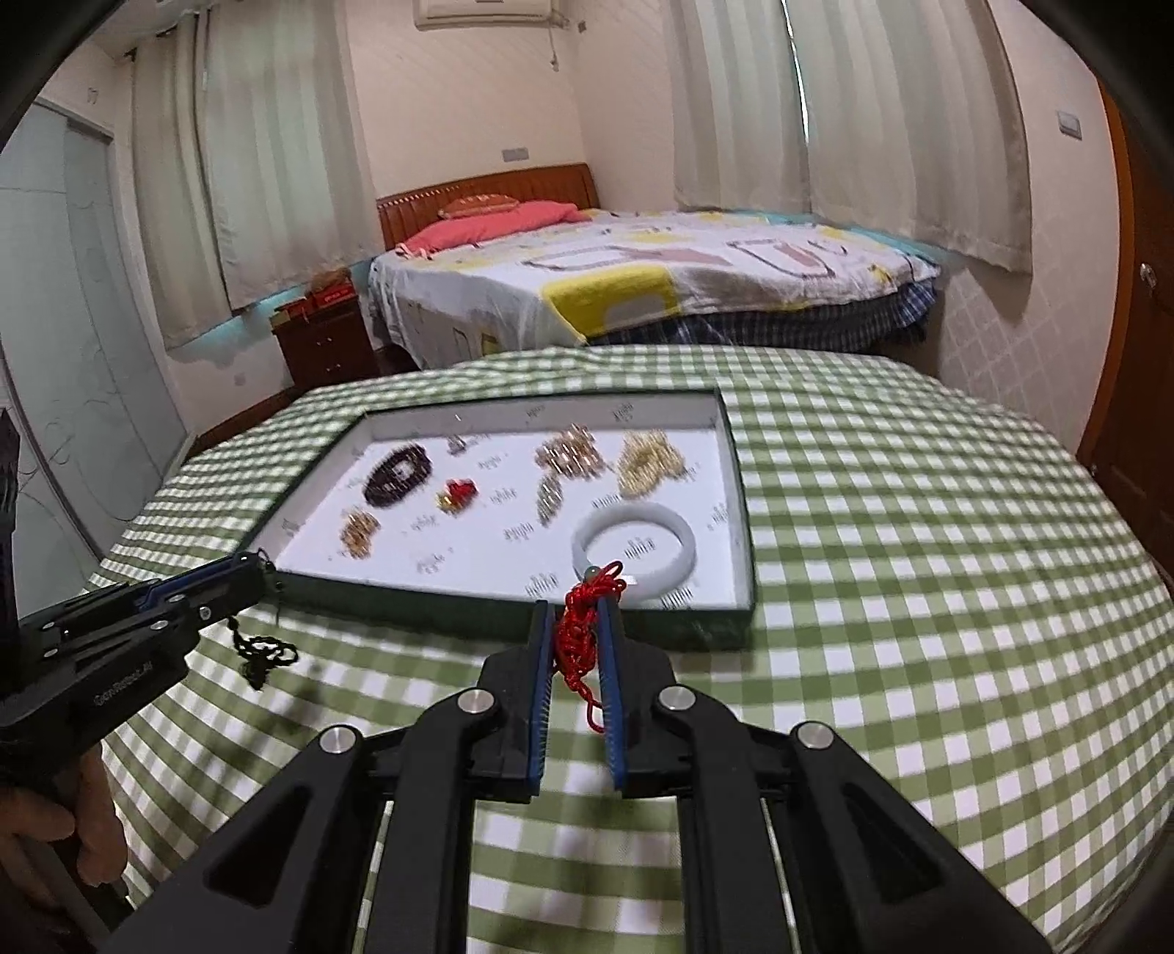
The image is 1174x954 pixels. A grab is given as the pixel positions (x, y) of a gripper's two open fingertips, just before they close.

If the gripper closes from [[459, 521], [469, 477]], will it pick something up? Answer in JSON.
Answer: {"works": true}

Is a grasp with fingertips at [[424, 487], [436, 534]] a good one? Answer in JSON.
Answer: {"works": false, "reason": "misses"}

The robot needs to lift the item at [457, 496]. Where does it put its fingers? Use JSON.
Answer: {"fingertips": [[456, 476], [466, 524]]}

